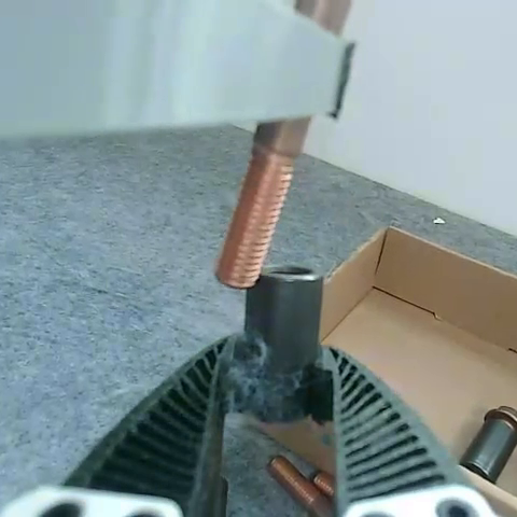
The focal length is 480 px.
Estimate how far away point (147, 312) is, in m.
0.307
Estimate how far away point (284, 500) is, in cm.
21.8
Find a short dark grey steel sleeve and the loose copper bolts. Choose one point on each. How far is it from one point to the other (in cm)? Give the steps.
Short dark grey steel sleeve: pixel (283, 318), depth: about 10.6 cm
Loose copper bolts: pixel (295, 480), depth: about 22.0 cm
Difference across the image: about 8.7 cm
Depth difference = 22.0 - 10.6 = 11.4 cm
Total distance = sqrt(difference across the image^2 + depth difference^2) = sqrt(8.7^2 + 11.4^2) = 14.3 cm
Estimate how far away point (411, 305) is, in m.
0.344
